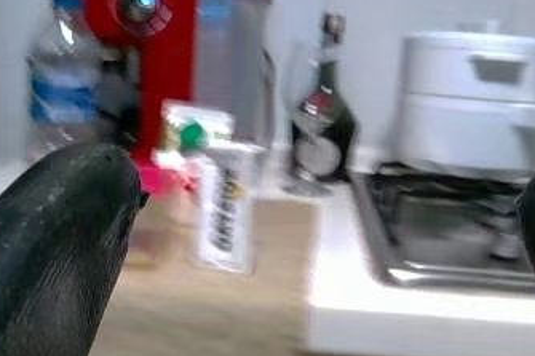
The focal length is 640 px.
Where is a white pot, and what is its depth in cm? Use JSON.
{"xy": [447, 64], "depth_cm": 78.0}
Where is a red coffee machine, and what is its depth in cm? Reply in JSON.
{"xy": [181, 27], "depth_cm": 78.6}
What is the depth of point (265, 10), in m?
0.846
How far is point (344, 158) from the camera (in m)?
0.899
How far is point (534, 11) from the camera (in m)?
0.984
